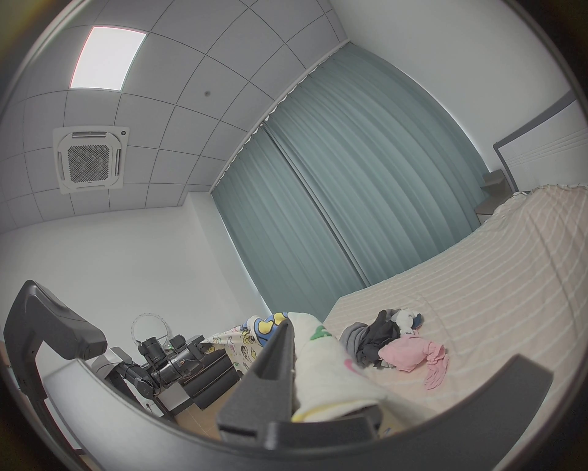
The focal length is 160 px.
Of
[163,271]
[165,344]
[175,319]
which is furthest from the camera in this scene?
[163,271]

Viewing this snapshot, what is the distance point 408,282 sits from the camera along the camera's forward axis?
96.7 cm

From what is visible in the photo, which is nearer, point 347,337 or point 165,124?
point 347,337

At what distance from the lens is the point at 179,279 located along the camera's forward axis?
198.6 centimetres

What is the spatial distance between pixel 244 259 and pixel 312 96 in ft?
8.309

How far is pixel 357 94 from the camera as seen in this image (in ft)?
4.279

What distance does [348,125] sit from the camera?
1435mm

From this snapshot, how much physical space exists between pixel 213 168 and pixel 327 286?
248.1 centimetres

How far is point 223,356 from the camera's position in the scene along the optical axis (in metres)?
1.592

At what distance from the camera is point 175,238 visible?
2.243 meters

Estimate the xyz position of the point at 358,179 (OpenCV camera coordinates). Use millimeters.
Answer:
(652, -565, 1491)

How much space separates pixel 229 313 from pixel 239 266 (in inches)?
30.32

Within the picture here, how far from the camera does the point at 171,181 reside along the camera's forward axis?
6.551ft

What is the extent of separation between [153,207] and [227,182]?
1.386 metres

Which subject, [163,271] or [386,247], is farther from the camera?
[163,271]

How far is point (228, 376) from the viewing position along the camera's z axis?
1.470 meters

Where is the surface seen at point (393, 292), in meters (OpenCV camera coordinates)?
(0.719, 0.406, 0.998)

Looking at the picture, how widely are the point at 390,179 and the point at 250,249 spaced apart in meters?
2.069

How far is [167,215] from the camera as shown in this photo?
2.303m

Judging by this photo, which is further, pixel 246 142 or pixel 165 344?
pixel 246 142

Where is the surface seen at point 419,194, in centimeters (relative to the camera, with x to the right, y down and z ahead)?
(116.9, -38.7, 121.7)

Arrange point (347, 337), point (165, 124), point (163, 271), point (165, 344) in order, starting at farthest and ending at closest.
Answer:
point (163, 271) → point (165, 344) → point (165, 124) → point (347, 337)

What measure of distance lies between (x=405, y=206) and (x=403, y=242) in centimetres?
34.5
